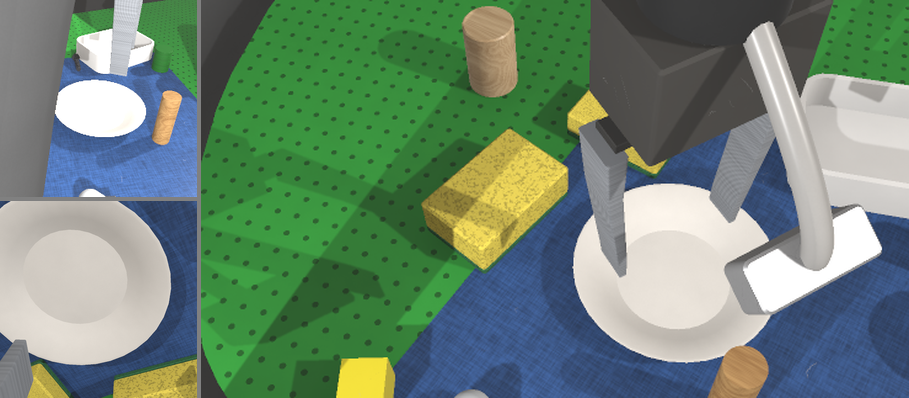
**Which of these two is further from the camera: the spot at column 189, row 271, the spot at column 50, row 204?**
the spot at column 189, row 271

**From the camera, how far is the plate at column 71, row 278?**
approx. 26.2 centimeters

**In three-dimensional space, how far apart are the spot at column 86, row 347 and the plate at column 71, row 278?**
approx. 6.9 centimeters

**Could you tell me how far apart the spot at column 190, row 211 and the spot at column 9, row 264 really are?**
approx. 15.3 centimeters

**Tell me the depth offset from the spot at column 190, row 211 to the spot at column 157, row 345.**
approx. 6.7 centimeters

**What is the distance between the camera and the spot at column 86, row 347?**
approx. 28.5 centimeters

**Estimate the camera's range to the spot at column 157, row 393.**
approx. 27.6 centimeters

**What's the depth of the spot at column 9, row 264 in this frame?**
approx. 25.5 centimeters

